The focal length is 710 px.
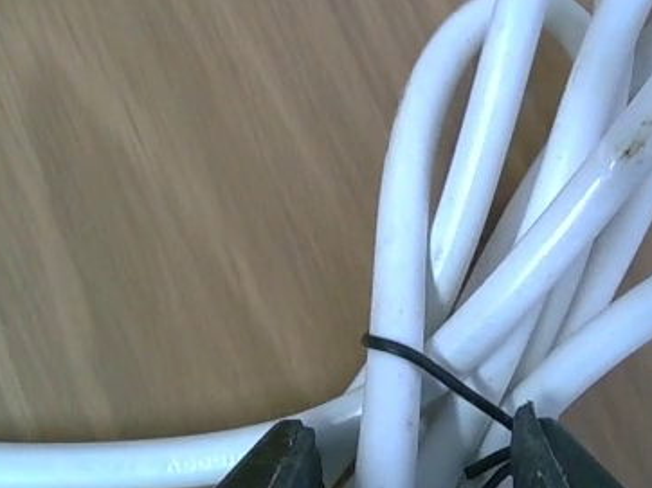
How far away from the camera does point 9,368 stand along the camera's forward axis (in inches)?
4.23

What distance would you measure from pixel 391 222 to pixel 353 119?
0.034 meters

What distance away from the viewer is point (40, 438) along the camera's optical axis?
107 mm

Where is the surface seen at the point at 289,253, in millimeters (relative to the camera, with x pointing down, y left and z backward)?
(1, 6, -114)

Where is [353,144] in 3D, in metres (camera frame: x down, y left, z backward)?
(-0.017, -0.005, -0.118)

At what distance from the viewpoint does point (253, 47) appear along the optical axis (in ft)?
0.384

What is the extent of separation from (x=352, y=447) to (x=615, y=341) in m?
0.037

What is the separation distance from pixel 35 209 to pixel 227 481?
57 millimetres

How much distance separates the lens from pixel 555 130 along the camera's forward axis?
0.288 feet

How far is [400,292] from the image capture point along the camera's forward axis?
0.285 ft

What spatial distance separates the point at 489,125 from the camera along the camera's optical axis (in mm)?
89

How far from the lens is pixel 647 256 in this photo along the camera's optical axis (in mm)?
123

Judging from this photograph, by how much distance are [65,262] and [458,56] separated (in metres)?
0.065

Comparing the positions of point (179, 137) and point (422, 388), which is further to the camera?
point (179, 137)

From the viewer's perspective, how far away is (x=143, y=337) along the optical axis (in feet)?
0.362

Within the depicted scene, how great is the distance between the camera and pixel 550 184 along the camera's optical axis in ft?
0.283

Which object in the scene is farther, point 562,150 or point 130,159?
point 130,159

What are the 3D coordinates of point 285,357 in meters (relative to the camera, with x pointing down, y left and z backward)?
(0.018, 0.006, -0.113)

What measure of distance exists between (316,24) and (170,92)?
27mm

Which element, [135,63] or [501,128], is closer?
[501,128]

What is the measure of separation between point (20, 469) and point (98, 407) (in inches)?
0.50
